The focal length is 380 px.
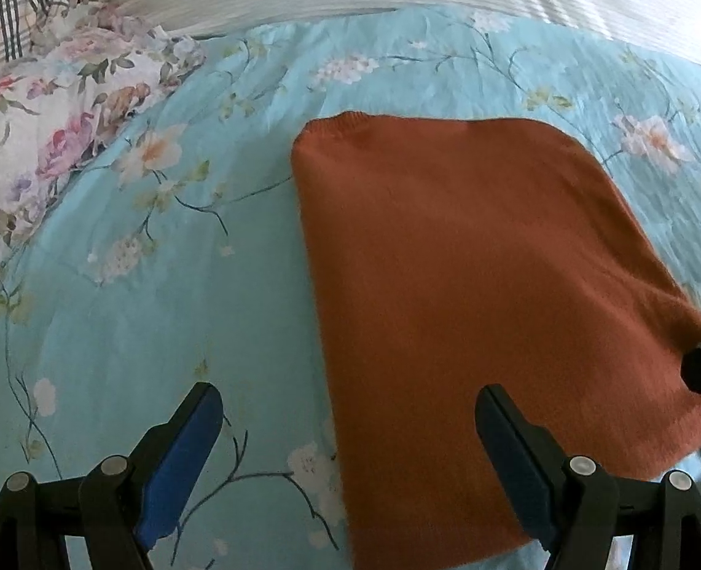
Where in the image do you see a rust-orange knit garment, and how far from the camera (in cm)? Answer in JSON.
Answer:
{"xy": [485, 315], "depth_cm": 18.2}

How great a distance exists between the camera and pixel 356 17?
1.503ft

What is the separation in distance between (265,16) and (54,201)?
1.335ft

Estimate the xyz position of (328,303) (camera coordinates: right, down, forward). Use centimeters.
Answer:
(-1.2, 1.0, 19.7)

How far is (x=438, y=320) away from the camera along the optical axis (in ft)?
0.601

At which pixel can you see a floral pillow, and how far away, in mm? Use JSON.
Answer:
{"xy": [42, 143], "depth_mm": 327}

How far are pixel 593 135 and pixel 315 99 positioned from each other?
313mm

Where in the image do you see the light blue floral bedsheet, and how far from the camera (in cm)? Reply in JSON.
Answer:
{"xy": [171, 291], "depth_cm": 26.0}

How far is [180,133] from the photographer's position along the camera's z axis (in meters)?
0.383

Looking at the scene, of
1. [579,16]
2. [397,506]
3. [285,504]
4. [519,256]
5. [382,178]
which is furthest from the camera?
[579,16]

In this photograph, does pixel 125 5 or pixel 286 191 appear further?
pixel 125 5

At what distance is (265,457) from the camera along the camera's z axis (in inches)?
7.37

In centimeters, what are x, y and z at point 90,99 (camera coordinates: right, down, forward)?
(-34.5, -24.6, 37.1)

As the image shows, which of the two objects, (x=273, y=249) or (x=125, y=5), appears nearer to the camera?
(x=273, y=249)

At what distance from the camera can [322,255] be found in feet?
0.708

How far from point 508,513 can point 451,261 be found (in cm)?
13.3

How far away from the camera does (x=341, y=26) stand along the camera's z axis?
45.2 cm

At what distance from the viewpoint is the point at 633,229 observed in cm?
20.5

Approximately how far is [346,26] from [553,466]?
559 mm

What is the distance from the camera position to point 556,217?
22.5cm
